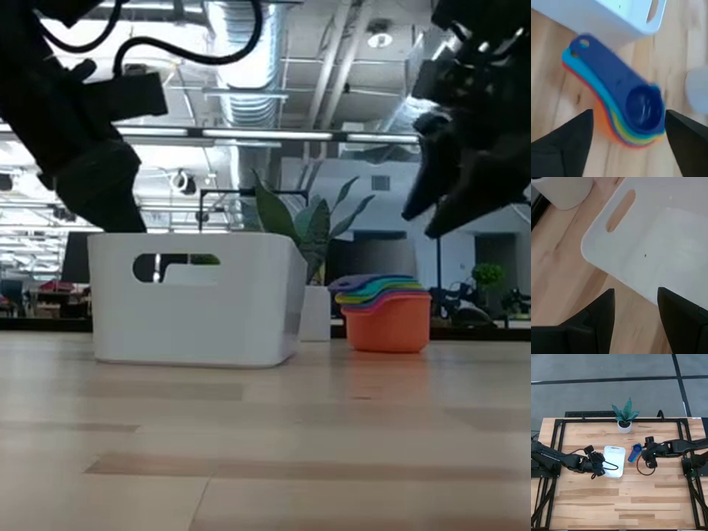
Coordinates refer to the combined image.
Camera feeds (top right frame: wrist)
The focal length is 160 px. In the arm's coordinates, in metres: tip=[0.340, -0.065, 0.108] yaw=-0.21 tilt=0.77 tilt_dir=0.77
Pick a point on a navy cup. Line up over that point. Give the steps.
Navy cup: at (642, 106)
Where the gripper would land: (583, 123)
Offset right in the image ≈ 0.049 m
Offset up in the image ≈ 0.019 m
Image right, in the arm's axes = (cos(yaw), sin(yaw)) = (cos(-0.21), sin(-0.21)) = (0.978, -0.208)
Image up, in the arm's axes = (-sin(yaw), cos(yaw)) = (0.208, 0.978)
Move = offset right · image right + offset up · image up = 0.049 · (0.978, -0.208) + 0.019 · (0.208, 0.978) = (0.052, 0.008) m
Target = tip + move = (0.340, -0.065) + (0.052, 0.008) = (0.392, -0.057) m
Distance to move = √(0.052² + 0.008²) = 0.053 m
Lined up before the move (within 0.02 m)? 0.053 ≥ 0.02, so no
